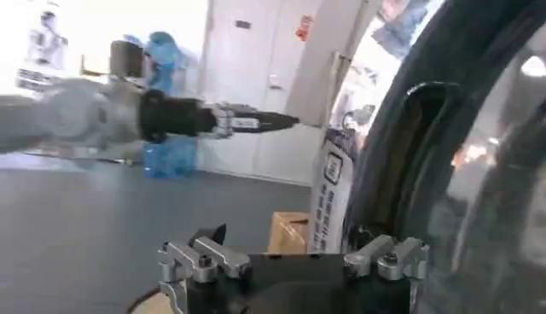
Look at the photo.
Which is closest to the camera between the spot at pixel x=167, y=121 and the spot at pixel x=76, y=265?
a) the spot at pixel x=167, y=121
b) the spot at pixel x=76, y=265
a
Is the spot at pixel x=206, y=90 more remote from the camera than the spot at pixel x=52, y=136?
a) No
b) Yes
b
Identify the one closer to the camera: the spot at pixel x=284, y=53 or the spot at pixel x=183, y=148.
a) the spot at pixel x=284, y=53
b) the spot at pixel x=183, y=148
b
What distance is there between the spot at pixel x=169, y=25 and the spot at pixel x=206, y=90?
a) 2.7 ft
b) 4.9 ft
a
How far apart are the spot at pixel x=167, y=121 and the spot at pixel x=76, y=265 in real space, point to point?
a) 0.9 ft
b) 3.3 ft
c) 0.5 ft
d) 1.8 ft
b
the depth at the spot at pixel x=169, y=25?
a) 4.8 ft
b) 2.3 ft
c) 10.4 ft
c
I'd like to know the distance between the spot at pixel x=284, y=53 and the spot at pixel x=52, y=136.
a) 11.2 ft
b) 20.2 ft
a
